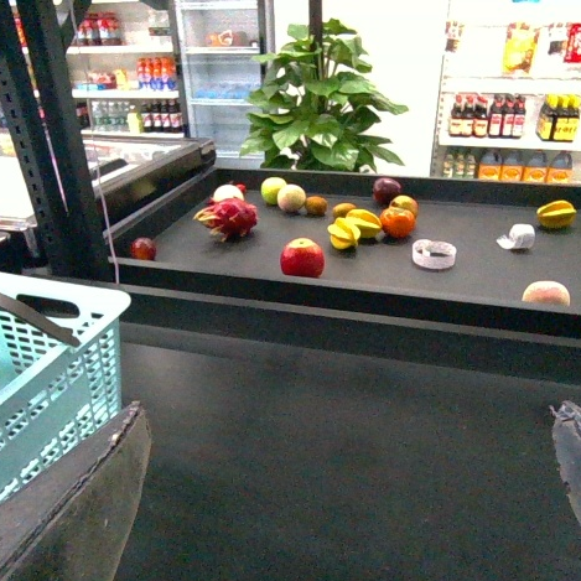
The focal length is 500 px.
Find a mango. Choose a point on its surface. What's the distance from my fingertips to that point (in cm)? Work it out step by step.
Where the fingertips would meet: pixel (338, 414), depth ≈ 10.0 cm
Mango: pixel (546, 294), depth ≈ 92.9 cm
Ahead = object depth - fingertip depth = 92.9 - 10.0 = 82.9 cm
Right of the fingertips ≈ 45.9 cm
Down from the fingertips ≈ -4.0 cm
Total distance = √(ahead² + right² + down²) = √(82.9² + 45.9² + (-4.0)²) = 94.8 cm
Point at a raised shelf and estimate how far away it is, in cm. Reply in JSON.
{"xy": [473, 279], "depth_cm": 106.4}
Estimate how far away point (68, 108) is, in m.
0.845
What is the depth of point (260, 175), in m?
1.628
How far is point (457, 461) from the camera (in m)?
0.626
